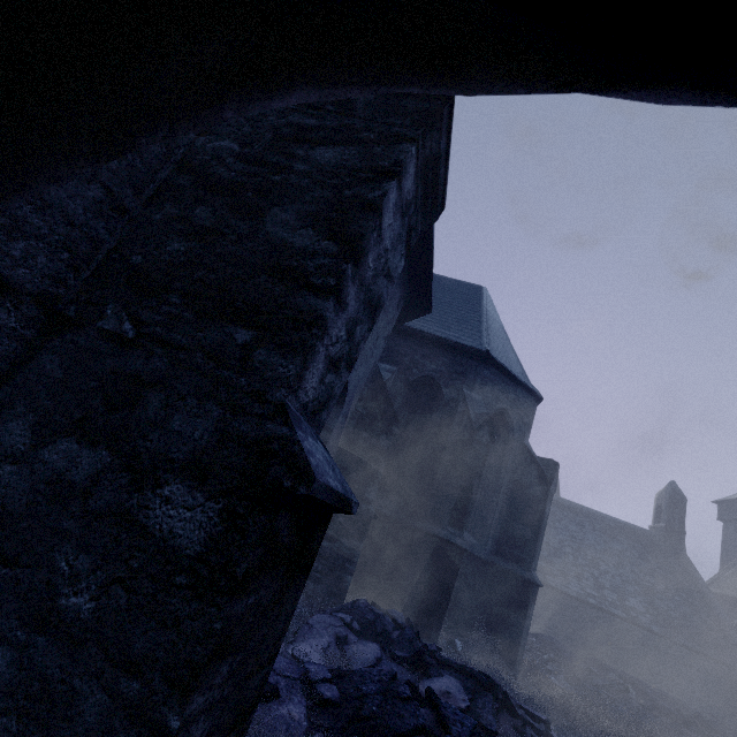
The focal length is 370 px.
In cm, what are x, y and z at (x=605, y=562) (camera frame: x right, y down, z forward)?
(1440, 1181, 2242)

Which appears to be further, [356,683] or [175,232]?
[356,683]

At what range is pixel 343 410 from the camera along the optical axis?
735cm

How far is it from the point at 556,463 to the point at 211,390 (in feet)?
37.4

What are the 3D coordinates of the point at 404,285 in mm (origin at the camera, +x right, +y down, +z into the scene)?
(864, -1988, 8773)

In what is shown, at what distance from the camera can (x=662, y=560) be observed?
23.6 meters

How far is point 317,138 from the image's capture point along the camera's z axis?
1.82 metres

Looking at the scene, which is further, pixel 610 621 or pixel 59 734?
pixel 610 621

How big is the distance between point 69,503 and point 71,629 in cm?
37

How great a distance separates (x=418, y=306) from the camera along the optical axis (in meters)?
9.52

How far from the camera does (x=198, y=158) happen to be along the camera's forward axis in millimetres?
1880

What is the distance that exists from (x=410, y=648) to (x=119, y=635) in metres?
6.40

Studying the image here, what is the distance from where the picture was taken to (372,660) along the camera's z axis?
194 inches

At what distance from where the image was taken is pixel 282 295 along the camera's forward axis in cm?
147

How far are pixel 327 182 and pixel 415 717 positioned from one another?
170 inches

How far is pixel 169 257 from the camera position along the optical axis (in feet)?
5.36

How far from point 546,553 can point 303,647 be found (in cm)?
2214

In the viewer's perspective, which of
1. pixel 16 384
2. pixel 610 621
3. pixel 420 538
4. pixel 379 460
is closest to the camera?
pixel 16 384

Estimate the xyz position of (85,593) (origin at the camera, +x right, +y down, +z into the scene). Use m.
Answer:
(-0.84, 0.67, 1.09)

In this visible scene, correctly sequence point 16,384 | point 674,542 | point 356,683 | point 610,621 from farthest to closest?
point 674,542 → point 610,621 → point 356,683 → point 16,384

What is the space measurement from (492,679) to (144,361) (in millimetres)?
6279

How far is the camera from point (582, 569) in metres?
21.5
